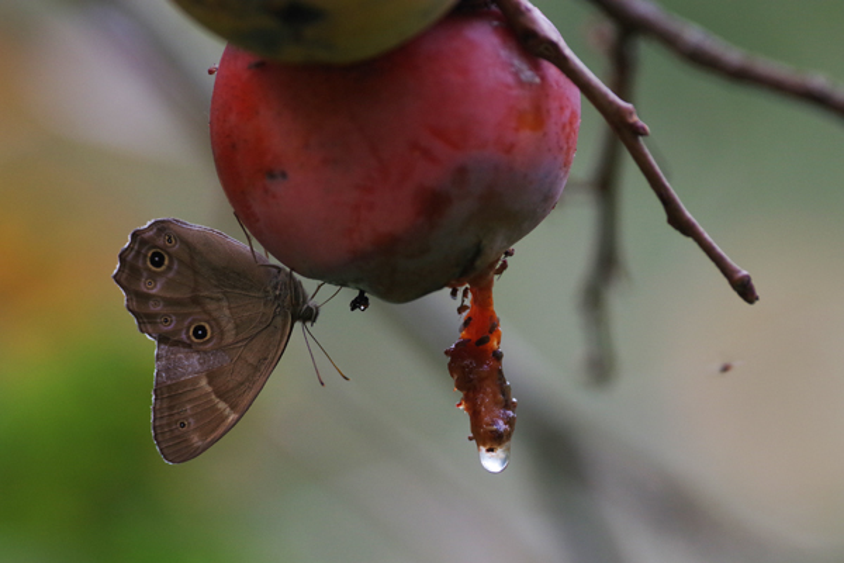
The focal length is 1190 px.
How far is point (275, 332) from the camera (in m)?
0.203
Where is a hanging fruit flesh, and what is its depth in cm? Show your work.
Location: (484, 376)
Opposite edges: (474, 276), (494, 472)
Size in pixels = sqrt((494 - 474)**2 + (472 - 276)**2) = 197 px
Real size ~ 2.7 cm
Distance = focal length * real size / size in pixels = 1190 * 2.7 / 197 = 16.3 cm
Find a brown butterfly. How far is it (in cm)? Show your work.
Location: (206, 328)
Opposite edges: (200, 227), (211, 444)
Size in pixels = sqrt((211 - 200)**2 + (444 - 227)**2) = 217 px
Real size ~ 3.7 cm
Distance = focal length * real size / size in pixels = 1190 * 3.7 / 217 = 20.3 cm
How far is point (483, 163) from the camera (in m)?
0.147
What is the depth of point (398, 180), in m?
0.146
